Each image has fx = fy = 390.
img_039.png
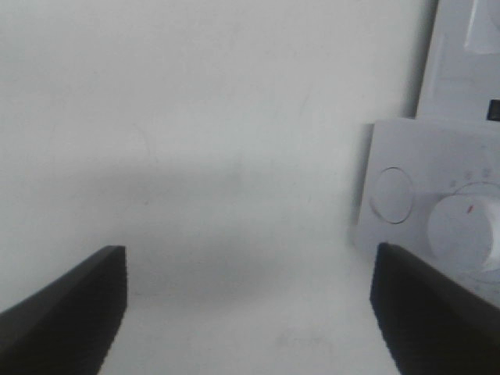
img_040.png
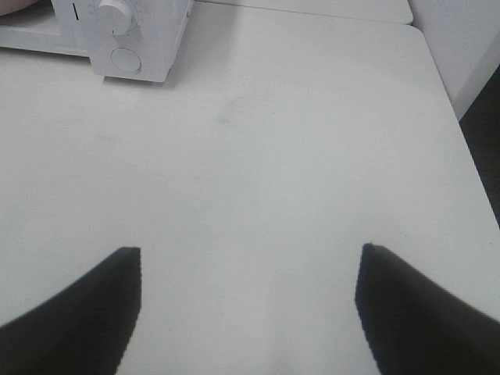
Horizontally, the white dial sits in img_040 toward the left.
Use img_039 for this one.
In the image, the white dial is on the right.
